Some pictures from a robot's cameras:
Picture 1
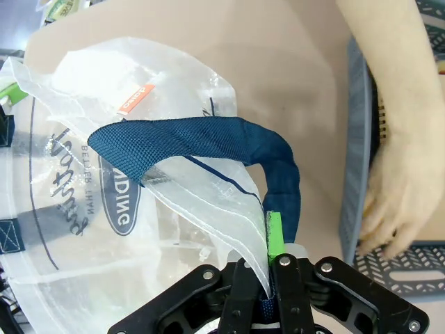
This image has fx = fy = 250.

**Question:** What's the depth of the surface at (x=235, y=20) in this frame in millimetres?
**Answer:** 252

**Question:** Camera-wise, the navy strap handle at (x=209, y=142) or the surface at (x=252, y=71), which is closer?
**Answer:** navy strap handle at (x=209, y=142)

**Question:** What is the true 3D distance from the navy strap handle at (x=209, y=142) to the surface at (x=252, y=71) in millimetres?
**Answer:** 163

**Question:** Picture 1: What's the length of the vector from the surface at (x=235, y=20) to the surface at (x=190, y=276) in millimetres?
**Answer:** 267

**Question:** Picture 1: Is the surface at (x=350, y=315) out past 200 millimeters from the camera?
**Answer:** no

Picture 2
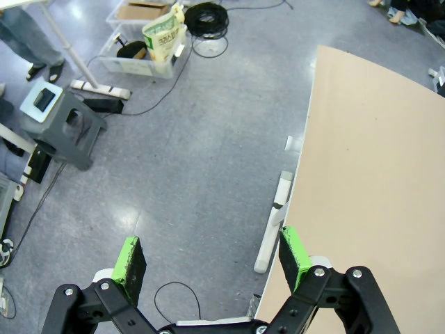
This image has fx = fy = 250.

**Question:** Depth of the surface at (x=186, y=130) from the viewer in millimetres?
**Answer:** 1470

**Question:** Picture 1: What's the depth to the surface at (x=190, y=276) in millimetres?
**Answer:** 99

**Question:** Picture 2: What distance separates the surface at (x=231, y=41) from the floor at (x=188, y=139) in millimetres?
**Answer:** 825

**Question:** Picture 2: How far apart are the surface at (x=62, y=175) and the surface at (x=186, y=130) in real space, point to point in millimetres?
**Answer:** 930

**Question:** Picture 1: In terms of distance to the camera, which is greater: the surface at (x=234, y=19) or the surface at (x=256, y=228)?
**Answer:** surface at (x=234, y=19)

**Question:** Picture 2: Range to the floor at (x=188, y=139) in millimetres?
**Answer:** 1452

